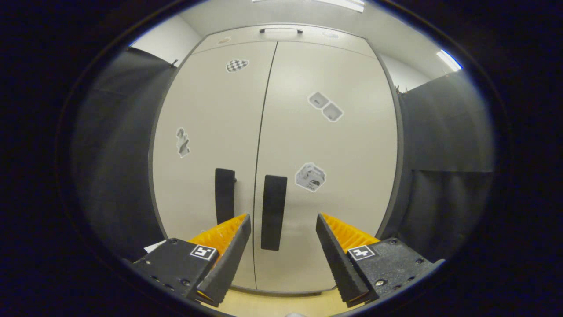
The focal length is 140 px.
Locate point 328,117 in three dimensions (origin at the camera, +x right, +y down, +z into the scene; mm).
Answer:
(75, -82, 211)

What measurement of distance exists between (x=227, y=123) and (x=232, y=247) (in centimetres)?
20.4

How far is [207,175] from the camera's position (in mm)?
216

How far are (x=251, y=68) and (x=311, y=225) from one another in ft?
1.149

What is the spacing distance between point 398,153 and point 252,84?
311mm

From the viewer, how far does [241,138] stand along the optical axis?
0.215 m

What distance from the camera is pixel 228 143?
215 mm

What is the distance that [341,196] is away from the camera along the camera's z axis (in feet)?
0.699

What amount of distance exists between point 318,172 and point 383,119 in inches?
6.90

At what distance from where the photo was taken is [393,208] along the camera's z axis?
0.204m

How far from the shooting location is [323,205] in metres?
0.215

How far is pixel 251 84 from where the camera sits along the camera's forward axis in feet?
0.706

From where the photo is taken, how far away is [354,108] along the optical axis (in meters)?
0.208

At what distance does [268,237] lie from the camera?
0.637 feet

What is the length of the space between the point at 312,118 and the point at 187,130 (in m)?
0.226

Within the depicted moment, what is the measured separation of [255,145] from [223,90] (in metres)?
0.139

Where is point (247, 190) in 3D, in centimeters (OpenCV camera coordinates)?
(-5.6, 5.2, 21.8)

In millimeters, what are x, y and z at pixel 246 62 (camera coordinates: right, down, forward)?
(-74, -234, 216)
